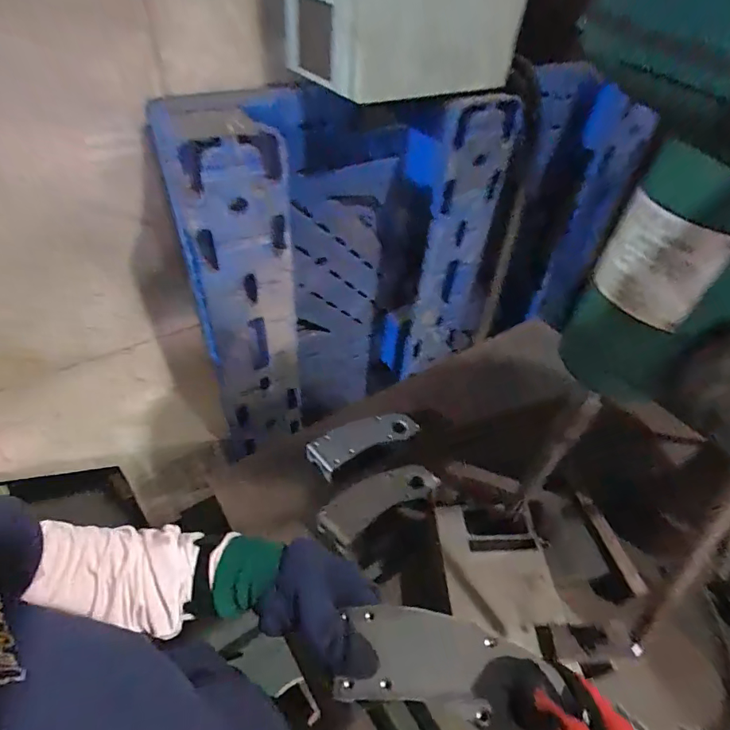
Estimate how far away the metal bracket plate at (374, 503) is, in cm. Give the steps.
Edges: (330, 539), (423, 466)
Actual size ≈ 16.9 cm
Size in pixels = sqrt((423 - 330)^2 + (539 - 466)^2) = 118 px
Focal length ≈ 440 px
Depth = focal length * actual size / size in pixels = 440 * 16.9 / 118 = 63.0 cm
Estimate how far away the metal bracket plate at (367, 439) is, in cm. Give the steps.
Edges: (313, 465), (406, 415)
Actual size ≈ 16.9 cm
Size in pixels = sqrt((406 - 313)^2 + (465 - 415)^2) = 106 px
Depth = focal length * actual size / size in pixels = 440 * 16.9 / 106 = 70.2 cm
